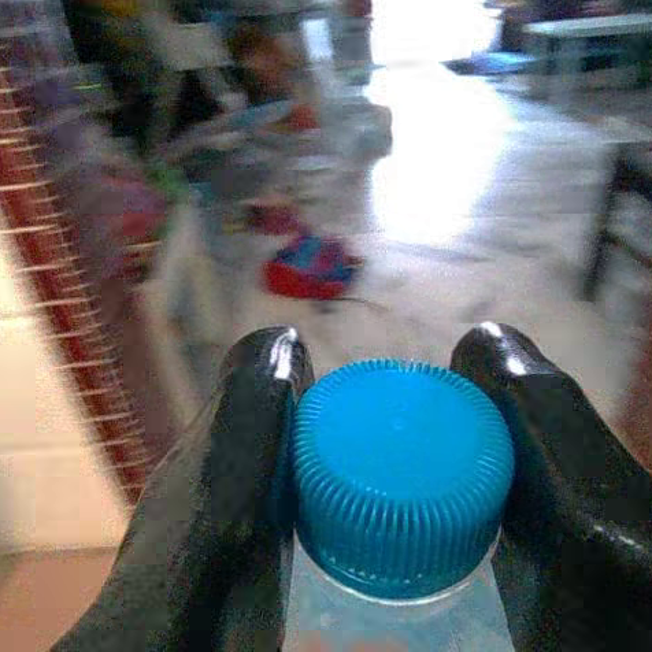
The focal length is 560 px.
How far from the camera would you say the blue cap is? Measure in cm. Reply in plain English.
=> Maybe 6.7 centimetres.
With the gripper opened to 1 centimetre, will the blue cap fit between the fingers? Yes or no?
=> no
